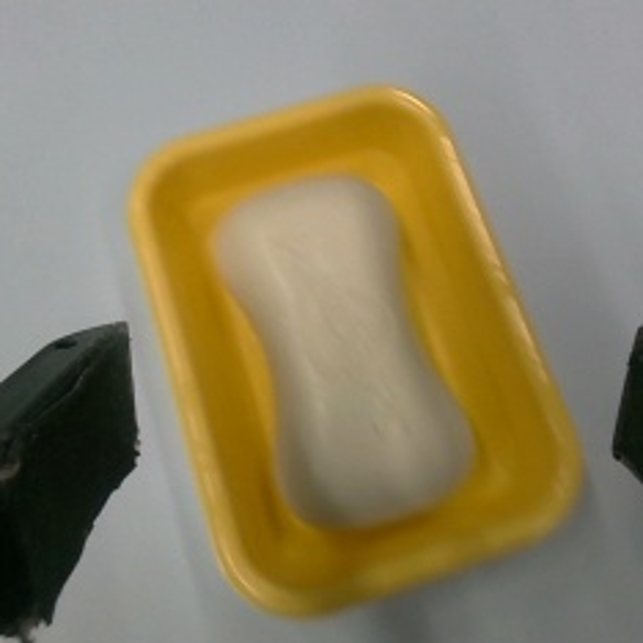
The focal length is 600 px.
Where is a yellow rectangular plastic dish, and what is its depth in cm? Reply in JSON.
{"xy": [369, 133], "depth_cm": 17.6}
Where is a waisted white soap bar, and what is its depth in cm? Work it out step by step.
Location: (375, 443)
Opposite edges: (285, 188), (395, 517)
Size in pixels = sqrt((395 - 285)^2 + (517 - 188)^2) = 347 px
Real size ≈ 8.7 cm
Depth = focal length * real size / size in pixels = 600 * 8.7 / 347 = 15.0 cm
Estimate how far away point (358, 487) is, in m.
0.141
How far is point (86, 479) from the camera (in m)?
0.079
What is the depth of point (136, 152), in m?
0.204
